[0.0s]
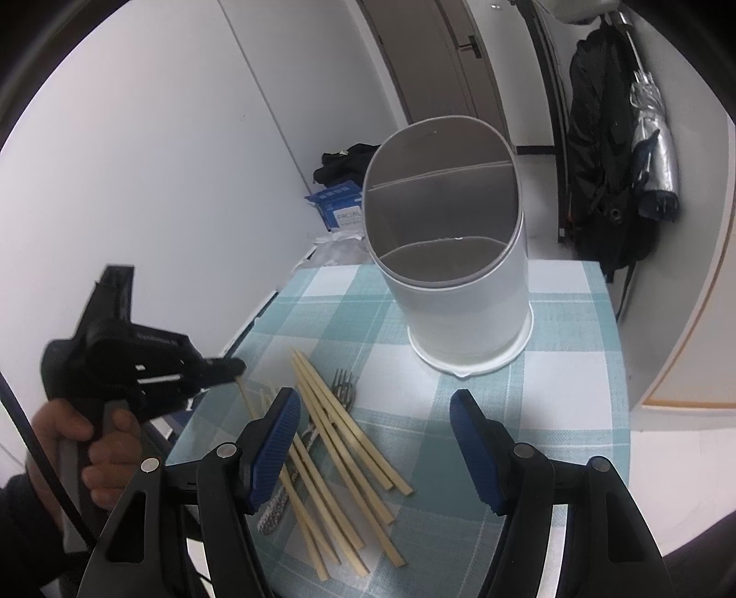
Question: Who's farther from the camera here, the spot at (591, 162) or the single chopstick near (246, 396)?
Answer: the spot at (591, 162)

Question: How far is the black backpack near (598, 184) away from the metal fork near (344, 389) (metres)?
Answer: 0.446m

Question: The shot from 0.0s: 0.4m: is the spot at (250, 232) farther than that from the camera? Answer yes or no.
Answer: yes

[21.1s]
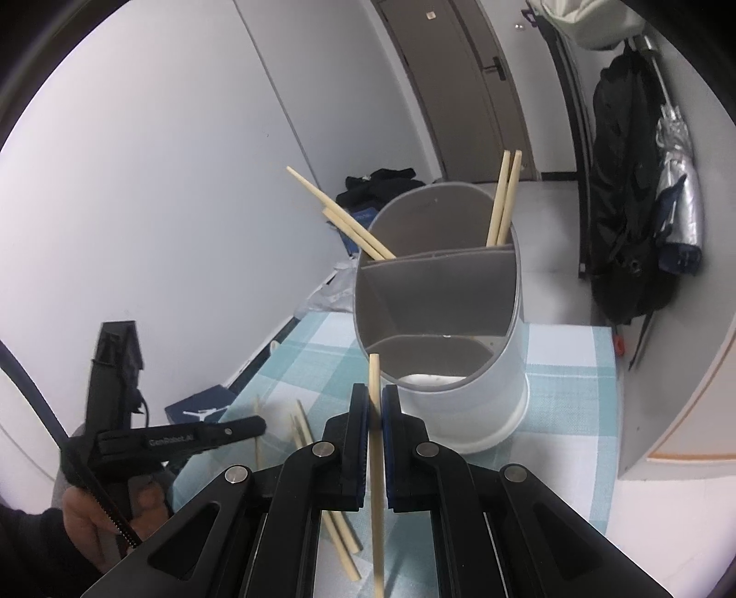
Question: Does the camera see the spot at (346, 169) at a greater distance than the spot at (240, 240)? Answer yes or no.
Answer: yes

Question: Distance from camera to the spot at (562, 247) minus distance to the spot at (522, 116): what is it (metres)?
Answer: -0.406m

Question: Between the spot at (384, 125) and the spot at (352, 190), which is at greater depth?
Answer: the spot at (384, 125)

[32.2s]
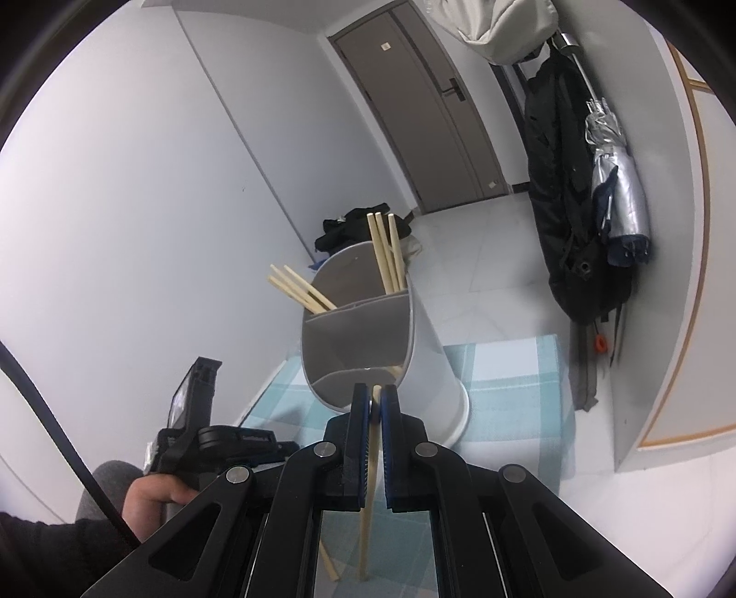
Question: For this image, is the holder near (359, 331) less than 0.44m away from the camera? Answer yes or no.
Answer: yes

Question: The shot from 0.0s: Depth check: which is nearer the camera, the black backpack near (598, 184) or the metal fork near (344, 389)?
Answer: the metal fork

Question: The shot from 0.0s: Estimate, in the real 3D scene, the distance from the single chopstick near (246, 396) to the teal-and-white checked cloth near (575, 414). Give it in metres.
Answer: 0.253m

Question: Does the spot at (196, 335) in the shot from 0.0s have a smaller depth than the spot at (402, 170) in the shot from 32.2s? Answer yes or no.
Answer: yes

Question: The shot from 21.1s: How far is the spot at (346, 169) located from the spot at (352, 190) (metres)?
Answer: 0.261m

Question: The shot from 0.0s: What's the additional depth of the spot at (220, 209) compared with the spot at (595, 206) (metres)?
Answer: 0.459m

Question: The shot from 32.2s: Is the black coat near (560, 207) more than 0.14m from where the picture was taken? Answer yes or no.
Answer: yes

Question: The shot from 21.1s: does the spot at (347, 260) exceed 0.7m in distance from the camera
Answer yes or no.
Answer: yes

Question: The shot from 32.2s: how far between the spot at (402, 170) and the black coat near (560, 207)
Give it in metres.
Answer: 1.842m

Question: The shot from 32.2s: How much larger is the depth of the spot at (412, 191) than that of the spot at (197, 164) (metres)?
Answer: 1.195m

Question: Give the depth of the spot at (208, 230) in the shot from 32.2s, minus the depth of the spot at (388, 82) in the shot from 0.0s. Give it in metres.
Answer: -0.615m

